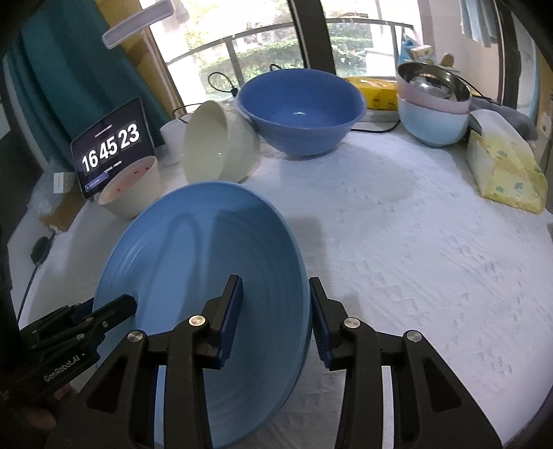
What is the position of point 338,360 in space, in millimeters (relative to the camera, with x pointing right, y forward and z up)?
(23, 63, -48)

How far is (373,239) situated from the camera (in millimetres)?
168

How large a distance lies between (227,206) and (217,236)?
24mm

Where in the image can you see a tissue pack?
(504, 172)

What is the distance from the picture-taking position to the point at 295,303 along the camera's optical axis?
103 mm

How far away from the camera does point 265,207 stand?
132 mm

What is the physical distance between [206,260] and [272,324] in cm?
7.4

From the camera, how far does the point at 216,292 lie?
138 millimetres

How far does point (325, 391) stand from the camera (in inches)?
3.94

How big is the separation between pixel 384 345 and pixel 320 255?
11.0 centimetres

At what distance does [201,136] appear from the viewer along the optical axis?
277 millimetres

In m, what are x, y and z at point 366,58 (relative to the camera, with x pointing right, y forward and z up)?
(0.883, 1.414, 1.603)

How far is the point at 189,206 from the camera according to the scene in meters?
0.17

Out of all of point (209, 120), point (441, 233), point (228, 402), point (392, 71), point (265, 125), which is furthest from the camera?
point (392, 71)

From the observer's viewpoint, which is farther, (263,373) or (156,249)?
(156,249)

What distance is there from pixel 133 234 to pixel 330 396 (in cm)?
20.9

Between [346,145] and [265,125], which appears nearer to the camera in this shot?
[265,125]

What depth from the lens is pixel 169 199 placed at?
174mm

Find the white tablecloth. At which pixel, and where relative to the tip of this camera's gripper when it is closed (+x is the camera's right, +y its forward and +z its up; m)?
[414, 249], offset (0.117, 0.020, 0.017)
